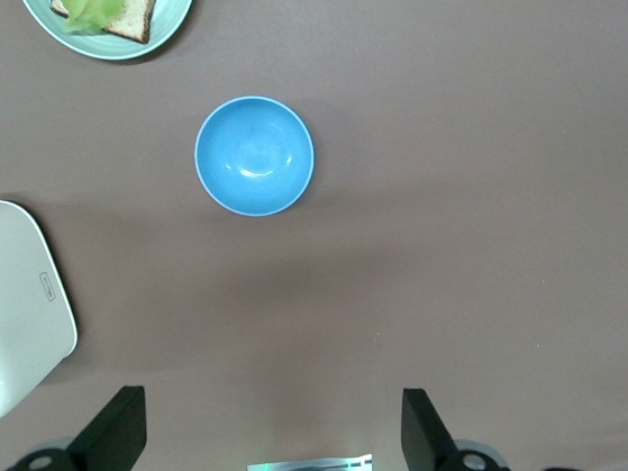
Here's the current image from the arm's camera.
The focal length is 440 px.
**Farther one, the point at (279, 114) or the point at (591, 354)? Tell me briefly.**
The point at (591, 354).

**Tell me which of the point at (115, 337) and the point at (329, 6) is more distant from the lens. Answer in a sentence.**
That's the point at (115, 337).

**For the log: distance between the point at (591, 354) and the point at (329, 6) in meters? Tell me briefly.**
Close to 0.594 m.

